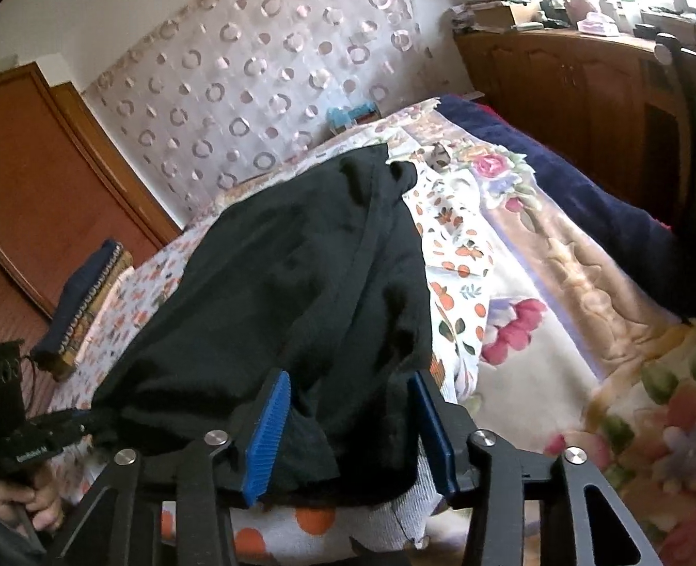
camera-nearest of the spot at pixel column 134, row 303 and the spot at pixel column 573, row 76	The spot at pixel column 134, row 303.
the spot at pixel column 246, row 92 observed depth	1.83 meters.
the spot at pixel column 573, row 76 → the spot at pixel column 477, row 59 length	0.90 meters.
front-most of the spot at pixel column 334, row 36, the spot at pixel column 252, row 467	The spot at pixel column 252, row 467.
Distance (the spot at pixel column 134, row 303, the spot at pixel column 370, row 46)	2.05 meters.
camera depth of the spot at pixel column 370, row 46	1.67 meters.
